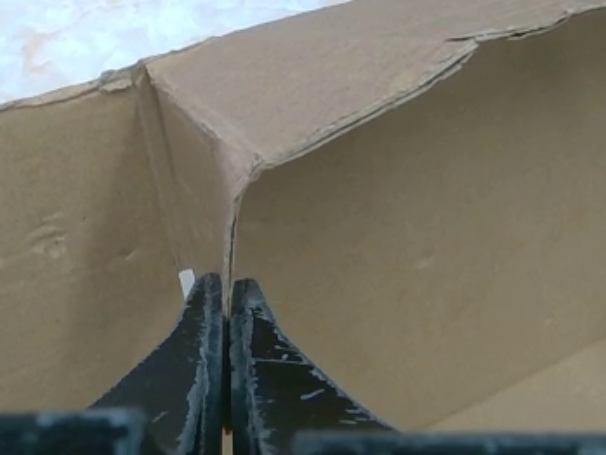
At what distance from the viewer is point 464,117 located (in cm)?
20.6

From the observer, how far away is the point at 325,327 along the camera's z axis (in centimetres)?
22.0

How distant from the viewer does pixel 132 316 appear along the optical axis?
0.190 meters

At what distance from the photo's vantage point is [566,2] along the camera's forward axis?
0.472 feet

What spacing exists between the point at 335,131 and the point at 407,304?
0.131 metres

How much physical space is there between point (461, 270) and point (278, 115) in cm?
13.8

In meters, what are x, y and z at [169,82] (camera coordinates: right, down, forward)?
(-0.028, -0.031, 0.142)

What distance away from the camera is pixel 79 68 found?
383 millimetres

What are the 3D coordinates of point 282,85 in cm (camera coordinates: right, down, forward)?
(-0.4, -2.7, 13.1)

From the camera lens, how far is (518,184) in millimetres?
234

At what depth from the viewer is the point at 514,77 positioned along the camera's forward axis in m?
0.208

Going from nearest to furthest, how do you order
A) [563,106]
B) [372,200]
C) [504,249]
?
[372,200] → [563,106] → [504,249]

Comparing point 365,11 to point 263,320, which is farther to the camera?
point 365,11

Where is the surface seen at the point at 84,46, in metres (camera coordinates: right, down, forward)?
(-0.132, -0.109, 0.395)

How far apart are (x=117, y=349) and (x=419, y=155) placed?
0.106 m

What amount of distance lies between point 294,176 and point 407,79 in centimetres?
6.6

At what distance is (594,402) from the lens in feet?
0.966

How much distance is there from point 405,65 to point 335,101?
0.017 meters

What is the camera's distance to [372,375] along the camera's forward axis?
24.5cm

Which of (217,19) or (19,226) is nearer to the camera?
(19,226)

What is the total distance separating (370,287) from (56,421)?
19.2 cm

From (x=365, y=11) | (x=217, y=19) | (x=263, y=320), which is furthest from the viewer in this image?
(x=217, y=19)

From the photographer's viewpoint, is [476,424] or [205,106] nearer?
[205,106]
